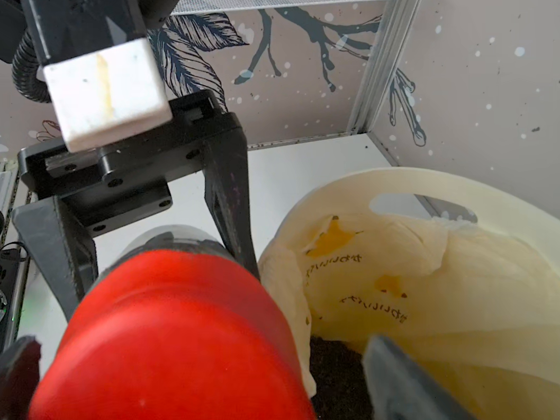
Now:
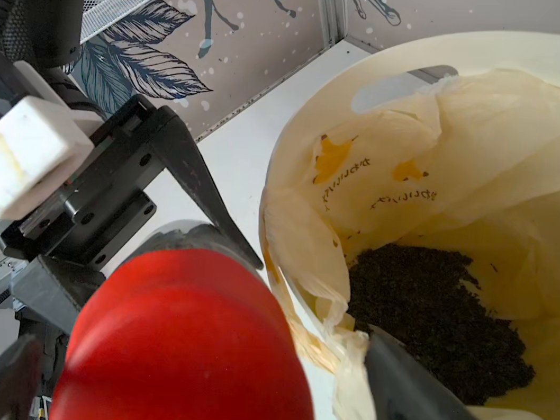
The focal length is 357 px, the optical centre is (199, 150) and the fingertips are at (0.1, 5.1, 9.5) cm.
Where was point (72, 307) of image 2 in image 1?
[66, 263]
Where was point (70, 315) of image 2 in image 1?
[61, 270]
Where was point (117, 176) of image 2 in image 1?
[161, 157]
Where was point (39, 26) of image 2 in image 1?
out of view
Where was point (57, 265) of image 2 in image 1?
[65, 214]
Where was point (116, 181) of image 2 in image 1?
[156, 162]
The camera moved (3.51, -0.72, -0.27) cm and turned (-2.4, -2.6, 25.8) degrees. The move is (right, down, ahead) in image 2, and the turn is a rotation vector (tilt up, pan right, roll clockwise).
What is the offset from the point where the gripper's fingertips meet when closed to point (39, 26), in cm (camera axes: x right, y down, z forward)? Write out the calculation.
In image 1: out of view, so can't triangulate
Depth ≈ 19.1 cm
Right of the camera ≈ -8.5 cm
Down from the camera ≈ -6.2 cm
Offset = (right, down, depth) − fingertips = (-8.5, -6.2, 19.1) − (0.1, 5.1, 9.5) = (-8.6, -11.3, 9.6) cm
Between the fingers? no
